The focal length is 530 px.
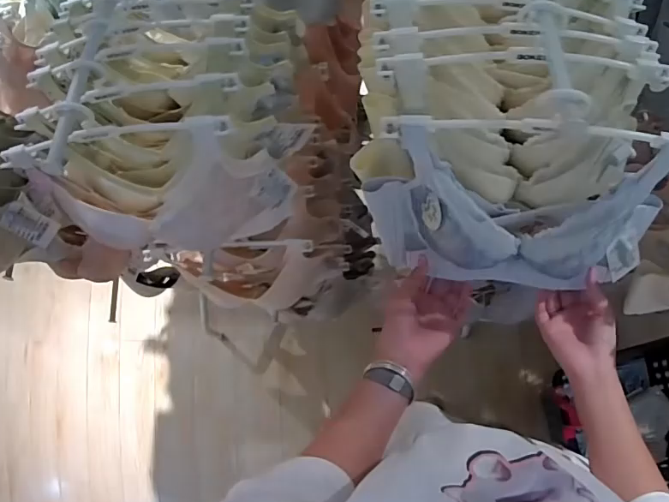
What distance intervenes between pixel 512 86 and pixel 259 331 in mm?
1240

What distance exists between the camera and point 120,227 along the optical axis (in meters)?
0.532

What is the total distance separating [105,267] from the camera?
3.289 feet

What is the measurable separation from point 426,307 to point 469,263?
0.274 ft

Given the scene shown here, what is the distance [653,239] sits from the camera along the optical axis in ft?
2.525

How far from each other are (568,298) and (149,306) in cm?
142.4

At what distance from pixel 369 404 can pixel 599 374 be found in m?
0.250

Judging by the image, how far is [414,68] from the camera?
0.429 meters

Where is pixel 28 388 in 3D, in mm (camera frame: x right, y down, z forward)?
(-1165, 516, 1699)

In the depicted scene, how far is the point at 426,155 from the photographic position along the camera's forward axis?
432mm

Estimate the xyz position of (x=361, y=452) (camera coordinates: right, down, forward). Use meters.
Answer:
(0.024, 0.204, 0.507)

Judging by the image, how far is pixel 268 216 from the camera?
24.63 inches

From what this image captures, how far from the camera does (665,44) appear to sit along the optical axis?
53.8 cm

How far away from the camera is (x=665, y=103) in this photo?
58.7cm

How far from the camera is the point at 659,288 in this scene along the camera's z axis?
74.0 cm

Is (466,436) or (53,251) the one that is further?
(53,251)

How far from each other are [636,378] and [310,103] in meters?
1.109

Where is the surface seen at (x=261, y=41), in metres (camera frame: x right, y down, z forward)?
(-0.092, -0.249, 0.594)

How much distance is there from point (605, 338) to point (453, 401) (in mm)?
993
